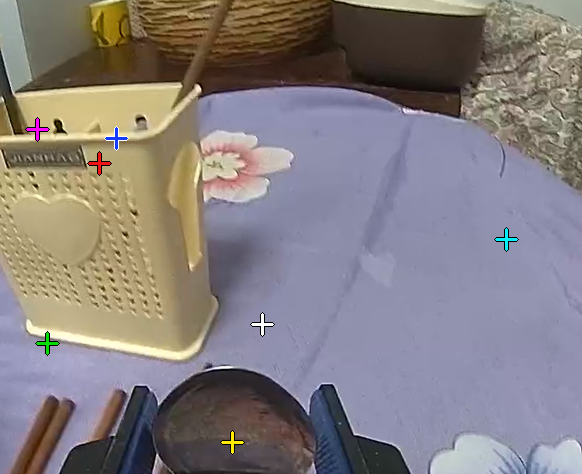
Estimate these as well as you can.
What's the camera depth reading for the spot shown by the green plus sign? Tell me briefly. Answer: Close to 32.6cm.
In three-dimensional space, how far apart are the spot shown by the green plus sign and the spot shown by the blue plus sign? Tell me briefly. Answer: 17.8cm or so.
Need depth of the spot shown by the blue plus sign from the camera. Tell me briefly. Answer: Around 22.5cm.
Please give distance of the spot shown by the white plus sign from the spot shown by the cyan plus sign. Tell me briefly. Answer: Close to 21.9cm.
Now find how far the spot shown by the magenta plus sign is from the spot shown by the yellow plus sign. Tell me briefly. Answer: Somewhere around 27.3cm.
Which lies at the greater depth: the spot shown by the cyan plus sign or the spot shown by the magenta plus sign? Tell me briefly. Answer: The spot shown by the cyan plus sign is deeper.
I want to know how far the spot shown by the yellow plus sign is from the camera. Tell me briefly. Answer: About 11.3cm.
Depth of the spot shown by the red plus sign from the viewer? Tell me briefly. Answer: Approximately 23.8cm.
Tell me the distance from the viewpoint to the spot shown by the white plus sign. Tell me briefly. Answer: Around 34.1cm.
